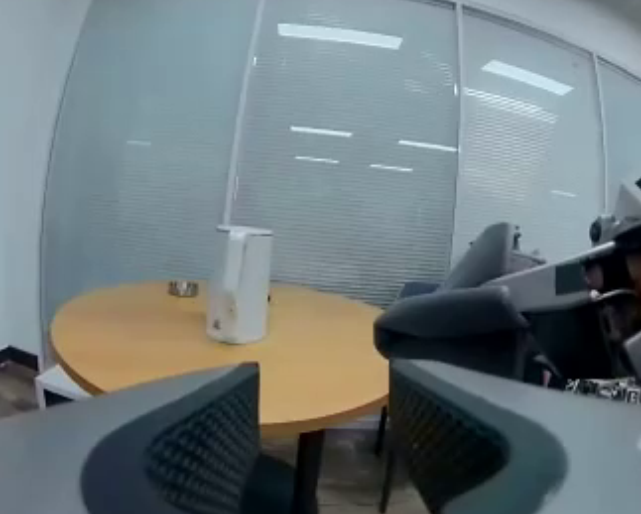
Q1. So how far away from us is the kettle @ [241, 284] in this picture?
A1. 0.63 m

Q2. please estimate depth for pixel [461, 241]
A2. 1.39 m

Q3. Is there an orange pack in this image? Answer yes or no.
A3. no

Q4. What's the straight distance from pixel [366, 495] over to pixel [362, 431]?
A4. 0.40 m

